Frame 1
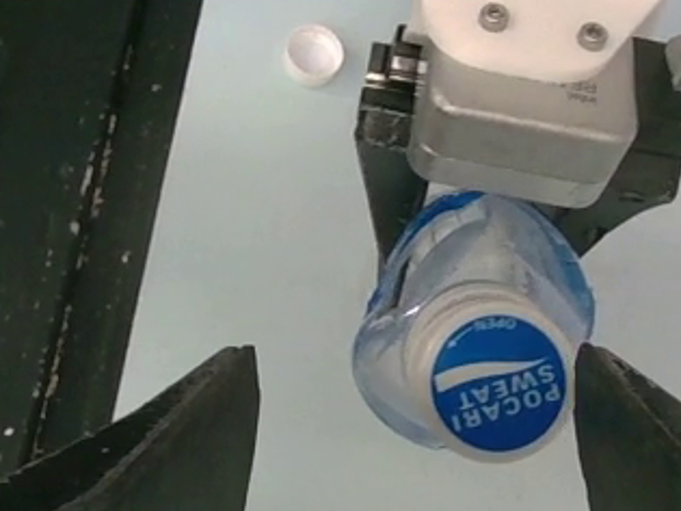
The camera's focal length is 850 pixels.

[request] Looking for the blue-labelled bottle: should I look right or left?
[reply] Right
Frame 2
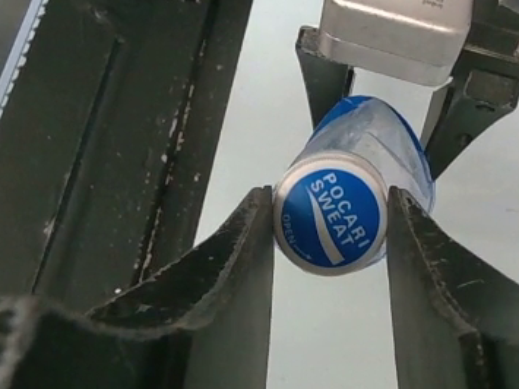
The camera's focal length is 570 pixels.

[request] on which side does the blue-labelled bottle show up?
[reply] Right
